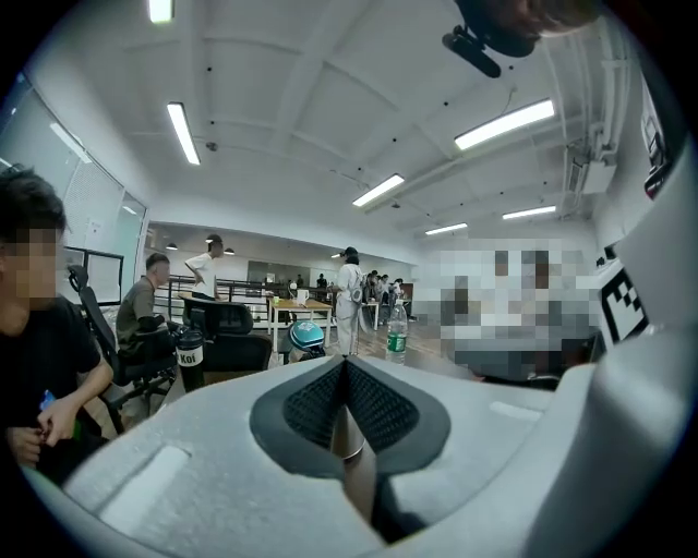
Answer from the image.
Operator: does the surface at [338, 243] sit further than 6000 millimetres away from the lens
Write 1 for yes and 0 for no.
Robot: 0
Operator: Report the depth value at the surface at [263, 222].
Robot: roughly 342.1 centimetres
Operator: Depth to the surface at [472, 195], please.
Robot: roughly 323.8 centimetres
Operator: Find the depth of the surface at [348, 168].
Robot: roughly 323.6 centimetres
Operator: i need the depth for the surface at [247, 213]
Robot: roughly 322.7 centimetres
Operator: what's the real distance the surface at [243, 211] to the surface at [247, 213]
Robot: roughly 7.9 centimetres
